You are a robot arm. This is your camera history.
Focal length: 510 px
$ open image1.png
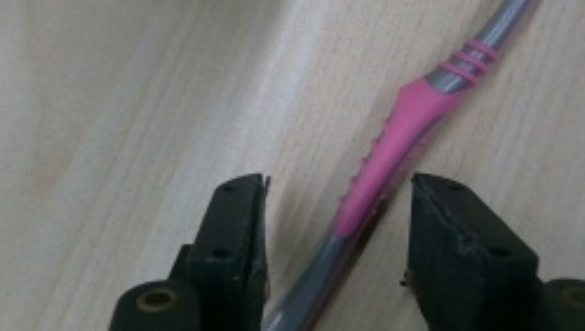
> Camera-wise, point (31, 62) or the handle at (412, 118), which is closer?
the handle at (412, 118)
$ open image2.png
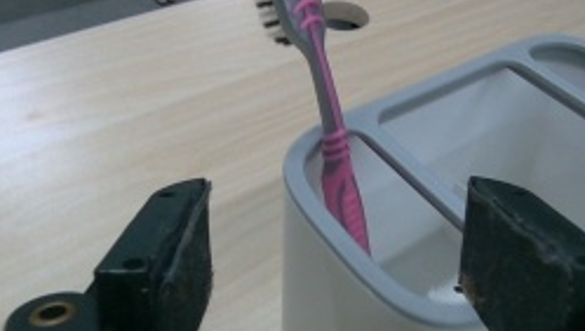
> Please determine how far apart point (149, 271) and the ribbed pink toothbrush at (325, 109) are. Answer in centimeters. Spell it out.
nine centimetres
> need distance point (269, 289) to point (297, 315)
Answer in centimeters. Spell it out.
seven centimetres
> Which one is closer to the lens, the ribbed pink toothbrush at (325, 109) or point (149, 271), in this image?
point (149, 271)
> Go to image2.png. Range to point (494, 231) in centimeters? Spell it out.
nine centimetres
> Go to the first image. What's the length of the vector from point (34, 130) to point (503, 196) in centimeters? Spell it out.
twelve centimetres
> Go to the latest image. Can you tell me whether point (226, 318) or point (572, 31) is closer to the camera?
point (226, 318)
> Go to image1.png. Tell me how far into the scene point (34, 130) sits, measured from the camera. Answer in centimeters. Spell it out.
thirteen centimetres
